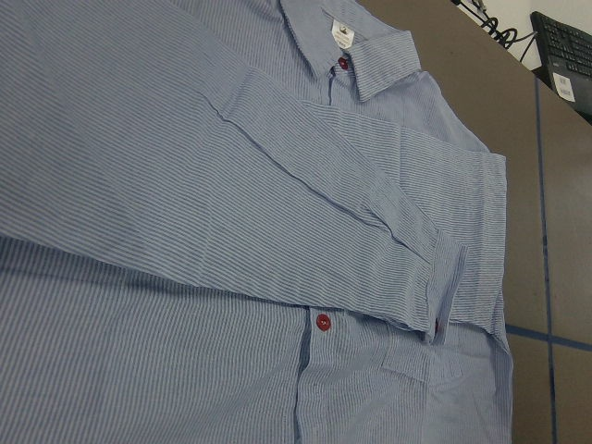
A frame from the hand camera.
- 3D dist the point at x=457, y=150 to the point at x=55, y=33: 40 cm
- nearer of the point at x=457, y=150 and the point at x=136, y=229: the point at x=136, y=229
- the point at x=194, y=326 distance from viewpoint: 27 cm
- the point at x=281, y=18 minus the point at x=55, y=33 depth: 11 cm
